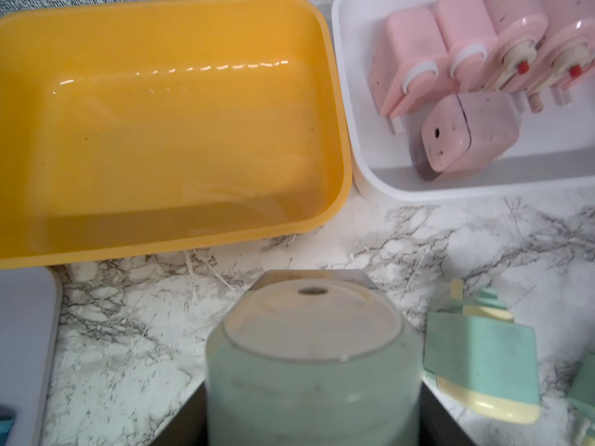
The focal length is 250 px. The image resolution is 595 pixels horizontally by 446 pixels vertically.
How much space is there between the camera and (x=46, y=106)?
31.0cm

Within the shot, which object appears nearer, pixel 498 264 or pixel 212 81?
pixel 498 264

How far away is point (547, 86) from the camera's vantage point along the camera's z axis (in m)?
0.276

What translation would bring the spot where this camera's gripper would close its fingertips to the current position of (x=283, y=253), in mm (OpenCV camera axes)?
(-19, -21, 172)

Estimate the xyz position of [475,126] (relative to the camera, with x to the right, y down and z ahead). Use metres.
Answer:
(0.158, -0.080, 0.213)

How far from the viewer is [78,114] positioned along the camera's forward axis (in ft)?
1.019

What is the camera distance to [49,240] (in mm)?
276

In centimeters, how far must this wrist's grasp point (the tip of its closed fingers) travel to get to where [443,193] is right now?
18.1

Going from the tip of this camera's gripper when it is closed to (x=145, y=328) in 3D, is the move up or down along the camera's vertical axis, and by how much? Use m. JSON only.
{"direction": "down", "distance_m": 0.047}

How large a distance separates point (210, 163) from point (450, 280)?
0.953 ft

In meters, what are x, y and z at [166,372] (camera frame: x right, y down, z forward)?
(-0.125, 0.135, 0.243)

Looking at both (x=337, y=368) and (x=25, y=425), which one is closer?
(x=337, y=368)

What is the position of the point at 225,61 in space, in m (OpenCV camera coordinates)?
(-0.088, -0.188, 0.318)

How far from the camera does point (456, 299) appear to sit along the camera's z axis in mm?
236

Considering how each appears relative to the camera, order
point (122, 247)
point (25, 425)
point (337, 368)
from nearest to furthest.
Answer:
point (337, 368) < point (122, 247) < point (25, 425)

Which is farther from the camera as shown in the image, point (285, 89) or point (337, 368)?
point (285, 89)

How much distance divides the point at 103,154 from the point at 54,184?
5.9cm

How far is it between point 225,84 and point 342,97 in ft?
0.540

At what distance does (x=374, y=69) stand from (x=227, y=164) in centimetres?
20.0

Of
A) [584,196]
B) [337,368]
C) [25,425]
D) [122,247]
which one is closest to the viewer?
[337,368]

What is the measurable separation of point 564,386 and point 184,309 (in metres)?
0.386

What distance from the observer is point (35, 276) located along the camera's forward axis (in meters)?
0.257

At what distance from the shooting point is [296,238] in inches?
10.61

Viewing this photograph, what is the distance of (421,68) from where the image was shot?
239 millimetres

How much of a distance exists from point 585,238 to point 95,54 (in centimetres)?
59.2

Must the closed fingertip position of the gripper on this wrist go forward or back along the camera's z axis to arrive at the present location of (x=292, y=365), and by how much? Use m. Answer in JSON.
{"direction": "back", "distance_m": 0.037}

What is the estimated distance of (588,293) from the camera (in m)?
0.249
